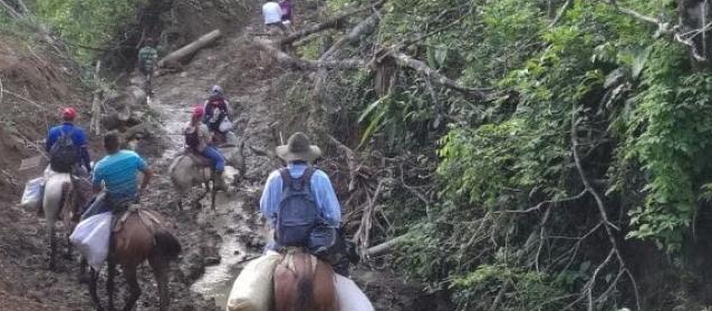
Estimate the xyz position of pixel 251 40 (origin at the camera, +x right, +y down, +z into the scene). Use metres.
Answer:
(-2.27, -2.50, 20.77)

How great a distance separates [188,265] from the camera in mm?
11900

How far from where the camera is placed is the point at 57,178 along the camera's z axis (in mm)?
11318

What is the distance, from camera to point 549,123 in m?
9.77

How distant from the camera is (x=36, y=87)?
16347 mm

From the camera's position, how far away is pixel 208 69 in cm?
2226

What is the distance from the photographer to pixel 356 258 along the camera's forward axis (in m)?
7.92

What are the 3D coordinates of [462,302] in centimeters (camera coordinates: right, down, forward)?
(112, 155, 1033)

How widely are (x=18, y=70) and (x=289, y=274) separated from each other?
10.4 metres

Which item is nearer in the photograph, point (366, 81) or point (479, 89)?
point (479, 89)

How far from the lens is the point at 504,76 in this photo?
36.1 ft

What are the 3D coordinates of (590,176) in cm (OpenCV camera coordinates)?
(235, 21, 982)

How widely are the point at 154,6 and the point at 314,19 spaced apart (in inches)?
162

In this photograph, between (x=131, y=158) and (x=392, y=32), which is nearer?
(x=131, y=158)

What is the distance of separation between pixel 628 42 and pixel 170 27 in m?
16.3

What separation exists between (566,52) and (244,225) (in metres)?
5.70

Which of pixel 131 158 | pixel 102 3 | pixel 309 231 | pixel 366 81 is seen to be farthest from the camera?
pixel 102 3

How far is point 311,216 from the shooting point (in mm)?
7678

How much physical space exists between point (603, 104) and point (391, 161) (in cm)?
359

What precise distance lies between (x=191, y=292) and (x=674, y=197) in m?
5.53

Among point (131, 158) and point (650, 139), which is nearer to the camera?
point (650, 139)

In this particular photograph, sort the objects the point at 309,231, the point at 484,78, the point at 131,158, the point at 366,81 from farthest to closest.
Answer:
the point at 366,81, the point at 484,78, the point at 131,158, the point at 309,231

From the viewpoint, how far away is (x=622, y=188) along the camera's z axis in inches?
361
